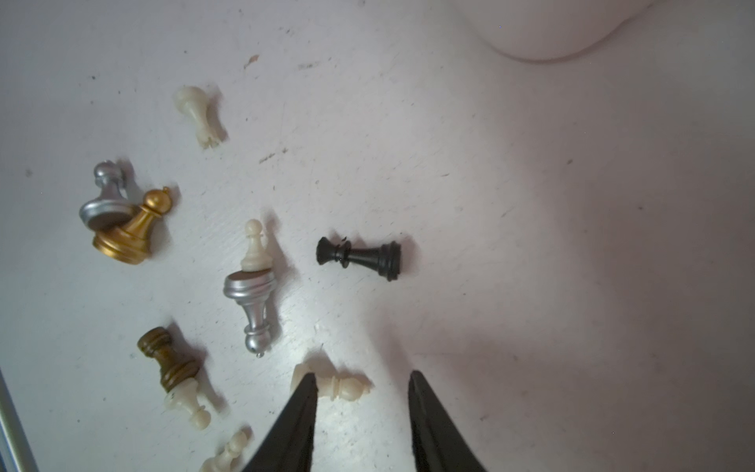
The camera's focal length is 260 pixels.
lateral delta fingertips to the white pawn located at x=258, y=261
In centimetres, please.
About 5.5 centimetres left.
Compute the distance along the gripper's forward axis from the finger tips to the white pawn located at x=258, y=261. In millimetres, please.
I'd say 52 millimetres.
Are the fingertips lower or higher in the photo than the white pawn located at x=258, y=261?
In the photo, the fingertips appear lower than the white pawn located at x=258, y=261.
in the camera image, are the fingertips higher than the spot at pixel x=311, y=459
Yes.
